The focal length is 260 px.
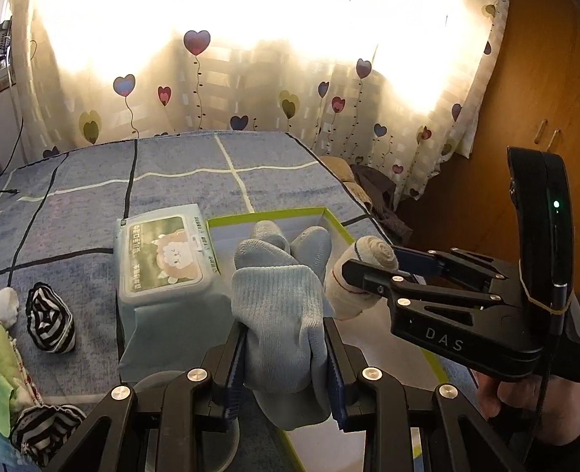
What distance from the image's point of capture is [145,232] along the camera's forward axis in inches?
7.39

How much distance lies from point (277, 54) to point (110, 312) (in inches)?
23.71

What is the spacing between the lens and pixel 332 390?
78mm

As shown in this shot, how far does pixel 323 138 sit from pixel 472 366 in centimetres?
73.6

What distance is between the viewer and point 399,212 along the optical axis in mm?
1046

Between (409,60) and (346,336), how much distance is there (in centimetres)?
80.9

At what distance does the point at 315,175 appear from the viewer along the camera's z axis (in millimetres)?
431

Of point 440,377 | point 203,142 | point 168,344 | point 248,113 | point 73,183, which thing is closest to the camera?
point 168,344

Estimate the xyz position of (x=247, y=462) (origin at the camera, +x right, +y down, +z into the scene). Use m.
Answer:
(-0.029, 0.162, 0.132)

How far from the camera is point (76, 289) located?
192 mm

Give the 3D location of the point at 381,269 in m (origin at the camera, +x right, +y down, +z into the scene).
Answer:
(0.060, 0.021, 0.161)

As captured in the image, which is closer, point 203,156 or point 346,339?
point 346,339

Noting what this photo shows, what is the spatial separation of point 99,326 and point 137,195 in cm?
19.9

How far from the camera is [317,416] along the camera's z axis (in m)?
0.09

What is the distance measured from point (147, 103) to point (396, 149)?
2.516 feet

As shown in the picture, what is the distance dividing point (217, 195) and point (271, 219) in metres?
0.10

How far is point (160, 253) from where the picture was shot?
0.17 m

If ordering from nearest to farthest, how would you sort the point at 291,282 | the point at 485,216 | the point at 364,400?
the point at 364,400 < the point at 291,282 < the point at 485,216

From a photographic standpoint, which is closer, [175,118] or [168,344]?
[168,344]

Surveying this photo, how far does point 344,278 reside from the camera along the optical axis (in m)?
0.19

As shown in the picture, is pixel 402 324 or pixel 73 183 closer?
pixel 402 324

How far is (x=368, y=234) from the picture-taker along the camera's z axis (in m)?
0.34

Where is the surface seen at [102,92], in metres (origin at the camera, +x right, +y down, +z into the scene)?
(-0.360, -0.295, 0.350)
